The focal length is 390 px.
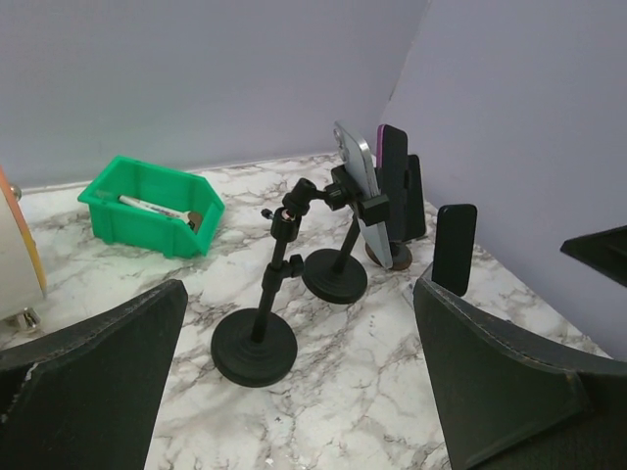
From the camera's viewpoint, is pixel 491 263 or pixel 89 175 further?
pixel 491 263

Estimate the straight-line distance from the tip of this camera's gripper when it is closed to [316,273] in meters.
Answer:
0.470

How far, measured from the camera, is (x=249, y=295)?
570 millimetres

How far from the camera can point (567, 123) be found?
68.5 cm

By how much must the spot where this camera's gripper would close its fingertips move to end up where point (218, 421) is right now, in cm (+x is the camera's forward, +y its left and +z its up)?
(27.9, 10.3, -18.5)

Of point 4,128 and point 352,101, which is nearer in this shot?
point 4,128

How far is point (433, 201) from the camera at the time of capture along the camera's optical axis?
94.7cm

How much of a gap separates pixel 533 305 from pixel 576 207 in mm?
201

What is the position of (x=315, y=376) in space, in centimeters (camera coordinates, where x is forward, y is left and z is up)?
(50.1, 0.1, -17.9)

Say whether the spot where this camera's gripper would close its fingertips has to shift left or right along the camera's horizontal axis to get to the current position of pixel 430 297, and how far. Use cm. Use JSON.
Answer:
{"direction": "right", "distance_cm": 4.5}

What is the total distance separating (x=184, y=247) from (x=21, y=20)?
346 millimetres

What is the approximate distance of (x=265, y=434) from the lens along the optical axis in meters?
0.431

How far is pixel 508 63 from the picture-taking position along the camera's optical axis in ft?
2.427

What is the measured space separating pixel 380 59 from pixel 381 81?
60 millimetres

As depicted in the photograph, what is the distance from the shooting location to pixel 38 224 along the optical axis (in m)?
0.560

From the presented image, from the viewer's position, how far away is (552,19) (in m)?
0.668

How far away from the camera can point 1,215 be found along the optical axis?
0.314m

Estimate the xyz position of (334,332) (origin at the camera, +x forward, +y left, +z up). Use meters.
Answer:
(0.562, -0.026, -0.135)

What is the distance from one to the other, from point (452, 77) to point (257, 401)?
0.763 metres

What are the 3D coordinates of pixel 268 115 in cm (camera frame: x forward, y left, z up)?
(79.3, 9.9, 25.8)

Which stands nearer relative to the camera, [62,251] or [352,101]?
[62,251]

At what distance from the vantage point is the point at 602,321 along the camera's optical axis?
0.713 meters

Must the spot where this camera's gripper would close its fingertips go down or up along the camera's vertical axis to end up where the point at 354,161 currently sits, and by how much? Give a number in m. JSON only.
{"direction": "up", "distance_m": 0.087}

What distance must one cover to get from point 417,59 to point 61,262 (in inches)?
32.75

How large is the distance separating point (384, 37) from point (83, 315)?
0.779 metres

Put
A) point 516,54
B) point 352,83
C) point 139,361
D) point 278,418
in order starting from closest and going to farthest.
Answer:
1. point 139,361
2. point 278,418
3. point 516,54
4. point 352,83

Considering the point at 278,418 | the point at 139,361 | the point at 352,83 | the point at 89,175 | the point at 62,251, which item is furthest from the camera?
the point at 352,83
